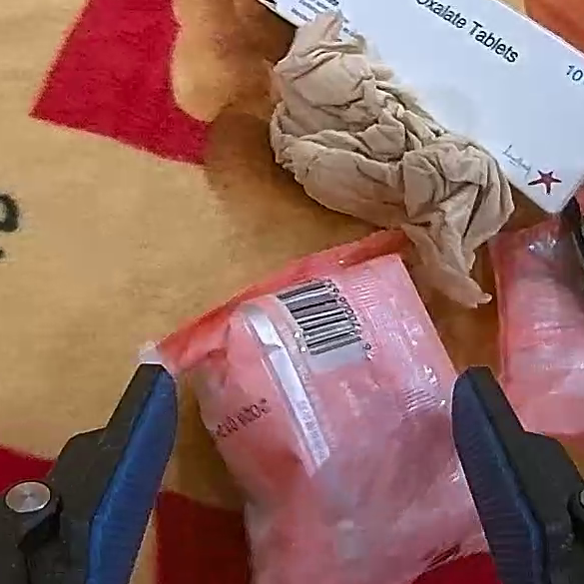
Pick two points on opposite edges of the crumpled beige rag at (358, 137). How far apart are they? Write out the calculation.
Physical span ≈ 7.2 cm
Opposite edges: (278, 61), (479, 251)
Span in the image = sqrt((479 - 278)^2 + (251 - 61)^2) = 277 px
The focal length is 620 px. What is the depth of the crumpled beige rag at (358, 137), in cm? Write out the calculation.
Depth = focal length * physical span / span in the image = 620 * 7.2 / 277 = 16.1 cm
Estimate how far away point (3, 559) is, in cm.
6.4
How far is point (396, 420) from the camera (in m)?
0.121
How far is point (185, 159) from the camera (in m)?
0.167
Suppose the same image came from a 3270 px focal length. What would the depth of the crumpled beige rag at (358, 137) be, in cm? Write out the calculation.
Depth = focal length * physical span / span in the image = 3270 * 7.2 / 277 = 85.0 cm
